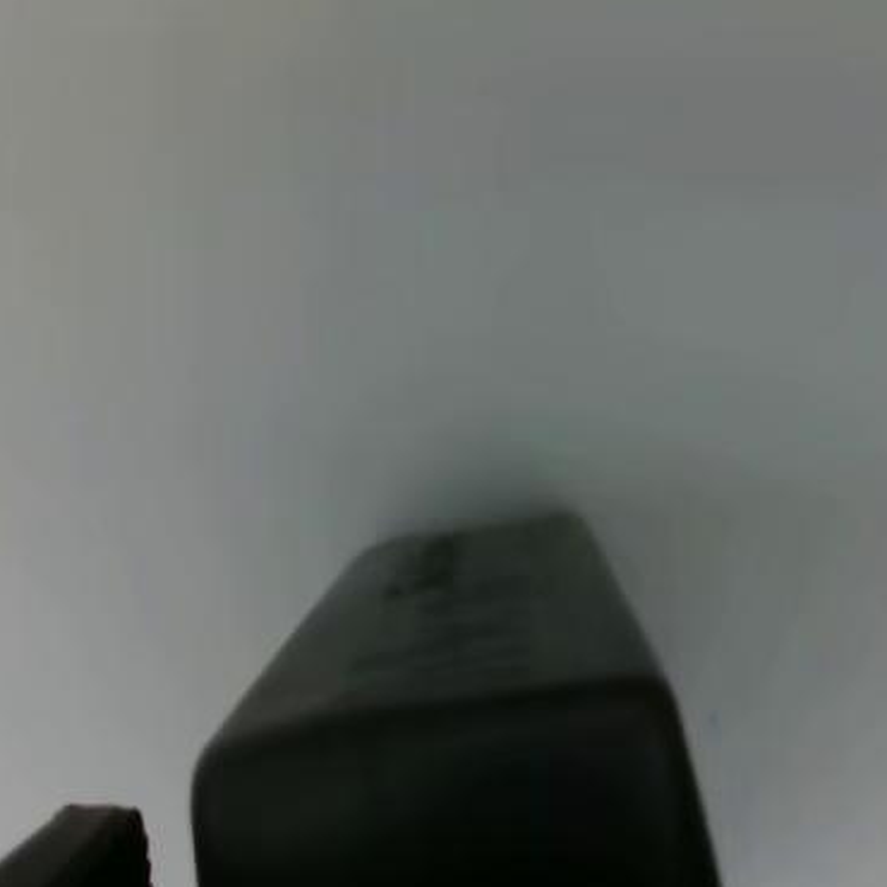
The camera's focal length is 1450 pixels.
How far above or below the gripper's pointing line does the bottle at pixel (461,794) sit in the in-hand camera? Up by 1.8 cm.
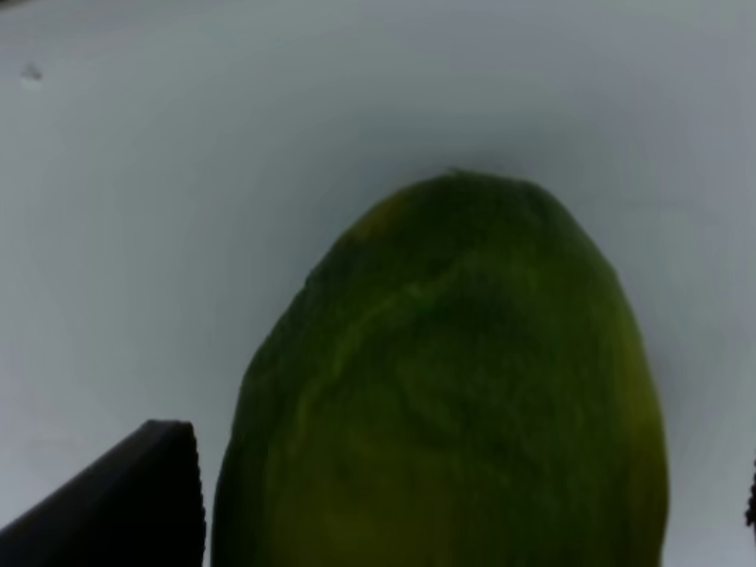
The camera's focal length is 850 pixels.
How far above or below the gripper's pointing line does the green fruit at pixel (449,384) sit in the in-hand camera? Up by 2.2 cm.
